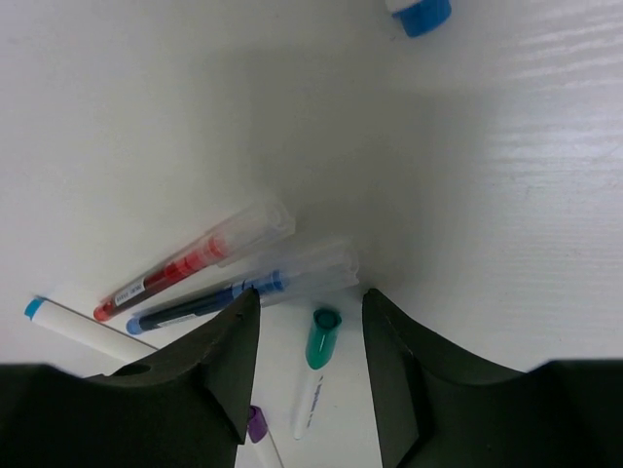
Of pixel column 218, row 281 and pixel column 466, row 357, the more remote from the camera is pixel column 218, row 281.
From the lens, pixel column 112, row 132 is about 126 millimetres away.
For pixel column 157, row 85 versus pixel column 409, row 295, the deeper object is pixel column 409, row 295.
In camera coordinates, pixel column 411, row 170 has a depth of 108 millimetres.
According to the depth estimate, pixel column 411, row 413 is 74 millimetres from the camera.
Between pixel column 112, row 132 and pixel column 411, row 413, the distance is 122 millimetres.
